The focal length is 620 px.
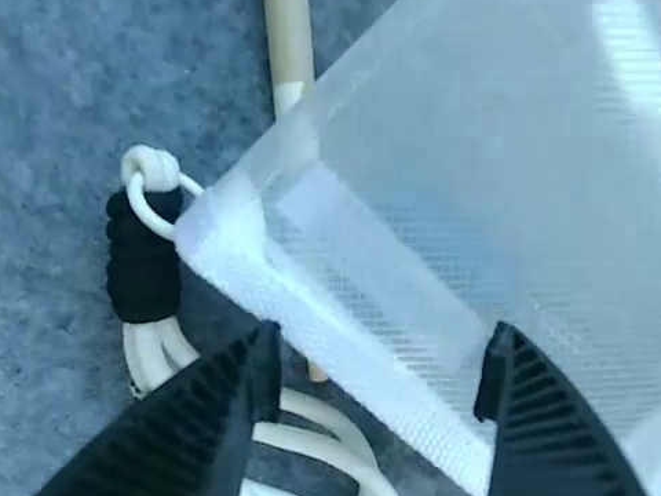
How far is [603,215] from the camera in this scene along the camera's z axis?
0.508 feet

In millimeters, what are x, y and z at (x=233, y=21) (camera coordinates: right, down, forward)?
(-25, -58, 158)

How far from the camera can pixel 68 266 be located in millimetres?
166

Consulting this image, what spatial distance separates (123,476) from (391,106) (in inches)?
3.95

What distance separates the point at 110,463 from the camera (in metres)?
0.089

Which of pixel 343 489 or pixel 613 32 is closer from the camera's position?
pixel 613 32

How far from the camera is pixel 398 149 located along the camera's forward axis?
15.0 cm

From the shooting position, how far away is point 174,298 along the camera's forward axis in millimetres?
155

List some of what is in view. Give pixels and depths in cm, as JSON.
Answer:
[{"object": "black toggle", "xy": [145, 261], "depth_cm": 14.8}]

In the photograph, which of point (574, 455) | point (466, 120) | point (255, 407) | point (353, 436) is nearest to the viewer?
point (574, 455)

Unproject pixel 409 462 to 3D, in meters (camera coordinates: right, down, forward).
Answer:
(0.022, 0.059, 0.173)

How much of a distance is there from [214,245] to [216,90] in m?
0.049

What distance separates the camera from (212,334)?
16.8cm

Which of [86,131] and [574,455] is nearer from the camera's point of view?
[574,455]

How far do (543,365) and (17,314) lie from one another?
0.441 feet

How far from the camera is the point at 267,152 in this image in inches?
5.85

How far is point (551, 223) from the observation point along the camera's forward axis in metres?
0.153

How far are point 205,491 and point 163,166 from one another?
0.080 meters
